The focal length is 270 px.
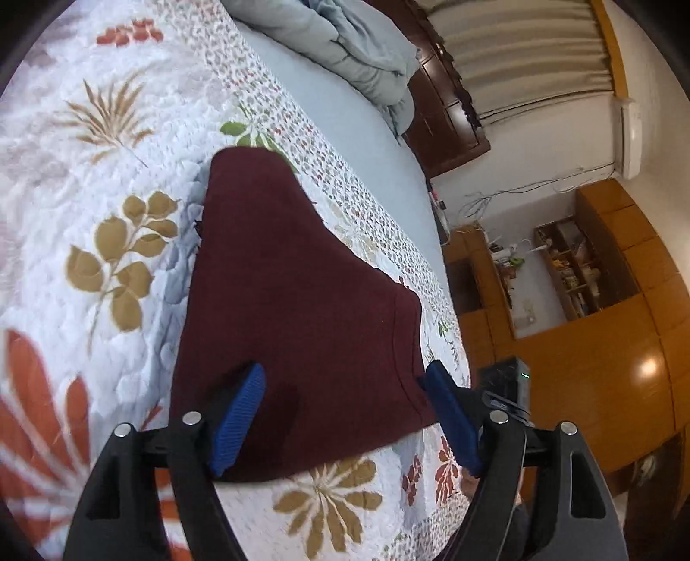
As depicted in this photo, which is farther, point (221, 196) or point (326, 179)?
point (326, 179)

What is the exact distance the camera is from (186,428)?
0.204 ft

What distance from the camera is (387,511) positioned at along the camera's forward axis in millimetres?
232

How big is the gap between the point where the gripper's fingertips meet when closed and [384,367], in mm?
141

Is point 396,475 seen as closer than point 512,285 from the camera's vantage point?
Yes

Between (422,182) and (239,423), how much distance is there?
5.091ft

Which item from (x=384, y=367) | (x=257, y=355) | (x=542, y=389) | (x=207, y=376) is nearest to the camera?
(x=207, y=376)

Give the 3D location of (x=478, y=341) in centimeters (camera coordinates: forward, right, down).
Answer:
(172.7, 97.1, 34.1)

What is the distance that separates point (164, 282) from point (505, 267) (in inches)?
110.27

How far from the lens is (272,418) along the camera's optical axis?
0.509ft

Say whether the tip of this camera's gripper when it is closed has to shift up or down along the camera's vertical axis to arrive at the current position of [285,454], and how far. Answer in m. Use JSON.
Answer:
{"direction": "down", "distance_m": 0.074}

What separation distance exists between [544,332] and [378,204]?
1.65 meters

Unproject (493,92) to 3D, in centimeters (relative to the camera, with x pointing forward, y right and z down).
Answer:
(113.9, 97.8, -132.1)

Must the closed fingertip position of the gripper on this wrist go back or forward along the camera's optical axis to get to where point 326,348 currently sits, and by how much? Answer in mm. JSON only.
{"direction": "forward", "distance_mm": 79}

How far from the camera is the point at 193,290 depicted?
0.443ft

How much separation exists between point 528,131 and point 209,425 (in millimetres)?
2328

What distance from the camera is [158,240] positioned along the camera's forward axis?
13.1 cm

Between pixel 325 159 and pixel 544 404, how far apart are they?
1793 mm

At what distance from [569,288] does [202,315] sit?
104.41 inches

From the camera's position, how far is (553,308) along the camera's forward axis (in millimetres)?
1919

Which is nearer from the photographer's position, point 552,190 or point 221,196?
point 221,196

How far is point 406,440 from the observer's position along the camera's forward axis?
0.33 metres

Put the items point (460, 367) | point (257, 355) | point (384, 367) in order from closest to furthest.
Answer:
point (257, 355), point (384, 367), point (460, 367)

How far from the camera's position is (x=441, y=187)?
77.31 inches

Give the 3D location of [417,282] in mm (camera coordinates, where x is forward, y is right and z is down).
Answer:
(605, 172, -29)

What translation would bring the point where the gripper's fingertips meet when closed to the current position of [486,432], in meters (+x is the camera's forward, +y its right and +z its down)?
(-0.065, 0.044, 0.008)

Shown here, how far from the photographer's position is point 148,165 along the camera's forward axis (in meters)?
0.13
